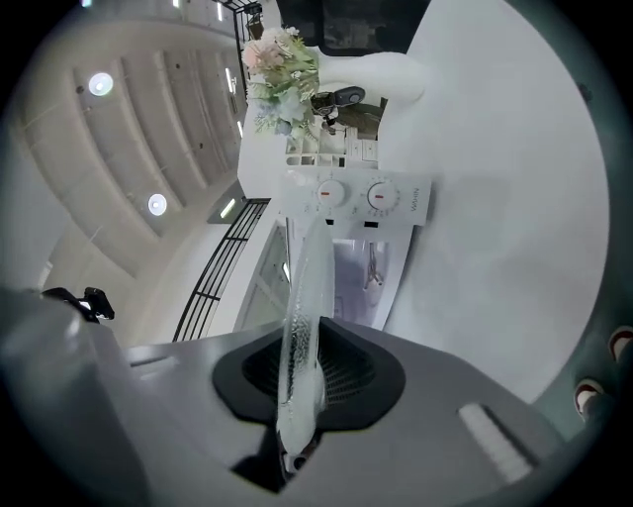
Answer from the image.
camera range gap point [340, 147] over the knob panel located at [353, 197]: 2.22 m
nearer to lens (point [193, 276] / point [263, 180]): Point [193, 276]
deeper object, point [412, 298] vs point [211, 295]: Point [211, 295]
the knob panel located at [353, 197] to point [341, 159] dist: 2.81 m
point [185, 295] z distance from camera: 2.65 m
direct distance point [211, 295]–point [193, 276]: 0.81 m
dist point [185, 295] to point [412, 298]: 4.07 m
